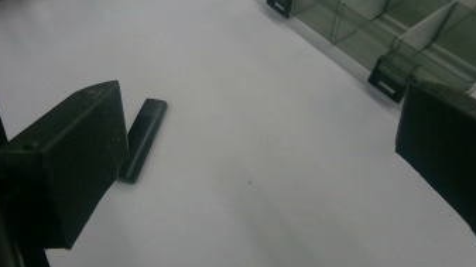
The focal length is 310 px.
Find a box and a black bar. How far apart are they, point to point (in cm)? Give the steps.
Box: at (407, 9), depth ≈ 24.9 cm
Black bar: at (144, 137), depth ≈ 20.1 cm
Difference across the image ≈ 22.2 cm
Depth difference = 24.9 − 20.1 = 4.8 cm
Straight-line distance = √(difference across the image² + depth difference²) = √(22.2² + 4.8²) = 22.7 cm
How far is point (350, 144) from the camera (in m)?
0.20
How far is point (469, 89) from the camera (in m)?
0.17
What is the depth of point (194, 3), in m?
0.29
